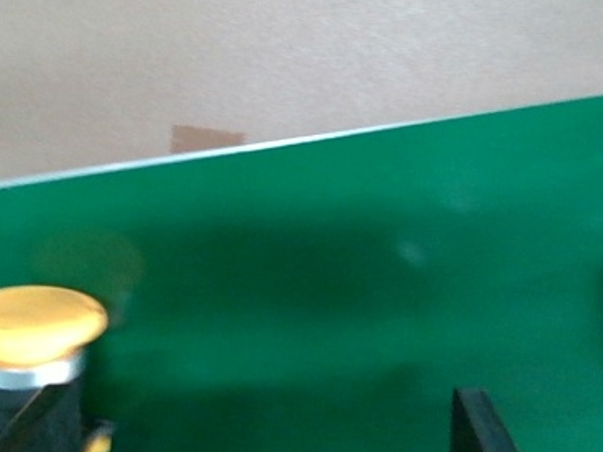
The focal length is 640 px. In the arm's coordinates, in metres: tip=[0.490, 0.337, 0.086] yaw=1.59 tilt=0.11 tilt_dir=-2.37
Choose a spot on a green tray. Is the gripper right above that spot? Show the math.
Green tray: pixel (303, 293)
Where the gripper would land: (280, 377)
Error right in the image ≈ 0.007 m
Error up in the image ≈ 0.024 m
Image right, in the arm's axes = (cos(yaw), sin(yaw)) = (cos(1.59), sin(1.59)) = (-0.019, 1.000)
Image up, in the arm's axes = (-sin(yaw), cos(yaw)) = (-1.000, -0.019)
Move = error right · image right + error up · image up = 0.007 · (-0.019, 1.000) + 0.024 · (-1.000, -0.019) = (-0.024, 0.007) m
Target = tip + move = (0.490, 0.337) + (-0.024, 0.007) = (0.466, 0.344) m
Length of the move = √((-0.024)² + 0.007²) = 0.025 m
Lined up (within 0.02 m)? 0.025 ≥ 0.02, so no
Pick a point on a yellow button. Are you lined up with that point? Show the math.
Yellow button: pixel (18, 326)
Where the gripper would land: (280, 377)
Error right in the image ≈ -0.072 m
Error up in the image ≈ 0.016 m
Image right, in the arm's axes = (cos(yaw), sin(yaw)) = (cos(1.59), sin(1.59)) = (-0.019, 1.000)
Image up, in the arm's axes = (-sin(yaw), cos(yaw)) = (-1.000, -0.019)
Move = error right · image right + error up · image up = -0.072 · (-0.019, 1.000) + 0.016 · (-1.000, -0.019) = (-0.015, -0.072) m
Target = tip + move = (0.490, 0.337) + (-0.015, -0.072) = (0.475, 0.265) m
Length of the move = √((-0.015)² + (-0.072)²) = 0.074 m
Lined up (within 0.02 m)? 0.074 ≥ 0.02, so no
